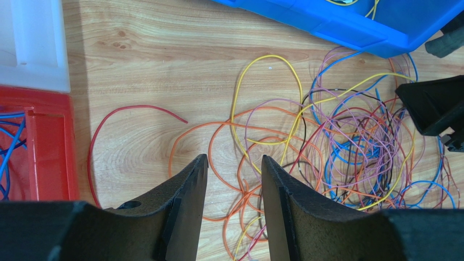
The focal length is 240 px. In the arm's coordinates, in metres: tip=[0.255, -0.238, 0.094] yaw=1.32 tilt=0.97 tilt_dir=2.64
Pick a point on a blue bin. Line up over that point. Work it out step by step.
Blue bin: pixel (408, 21)
Spot straight below the gripper: (204, 155)
Gap right in the image ≈ 0.203 m
Gap up in the image ≈ 0.144 m
Image right, in the arm's axes = (cos(yaw), sin(yaw)) = (cos(1.32), sin(1.32)) = (0.248, 0.969)
Image up, in the arm's axes = (-sin(yaw), cos(yaw)) = (-0.969, 0.248)
Move = gap right × image right + gap up × image up = 0.203 × (0.248, 0.969) + 0.144 × (-0.969, 0.248) = (-0.089, 0.232) m
Goal = tip + move = (0.255, -0.238) + (-0.089, 0.232) = (0.166, -0.006) m
Distance to move = √((-0.089)² + 0.232²) = 0.248 m
Lined up before moving (within 0.02 m)? 0.248 ≥ 0.02, so no
